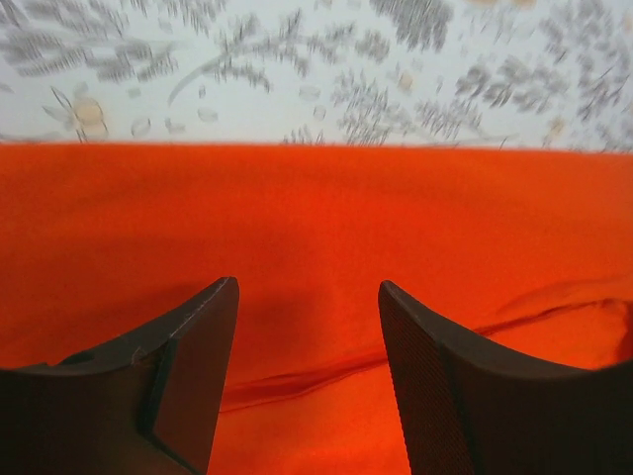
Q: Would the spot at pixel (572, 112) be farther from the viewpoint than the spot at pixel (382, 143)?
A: yes
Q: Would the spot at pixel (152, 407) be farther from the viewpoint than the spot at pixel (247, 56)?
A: no
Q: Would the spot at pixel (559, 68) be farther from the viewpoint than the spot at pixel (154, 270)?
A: yes
